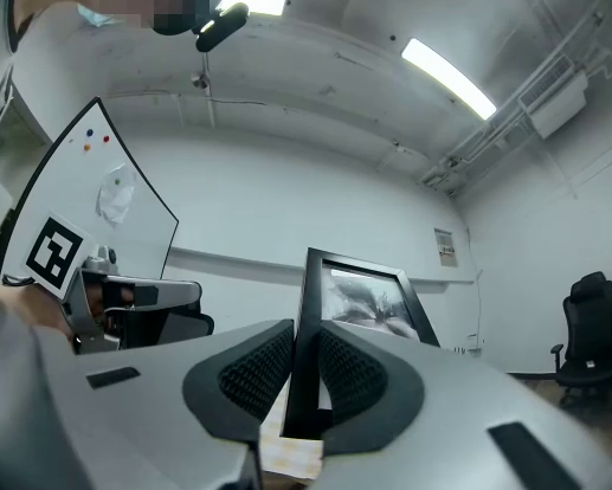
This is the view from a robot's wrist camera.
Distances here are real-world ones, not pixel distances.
The Euclidean distance from the point at column 189, row 127 to the point at column 391, row 192 measures 9.3 feet.
The distance from the point at column 296, row 186 to the point at column 247, row 166 is 1.9 feet.
Measured from the camera, the closer of the point at column 240, row 287 and the point at column 296, row 186 is the point at column 240, row 287.
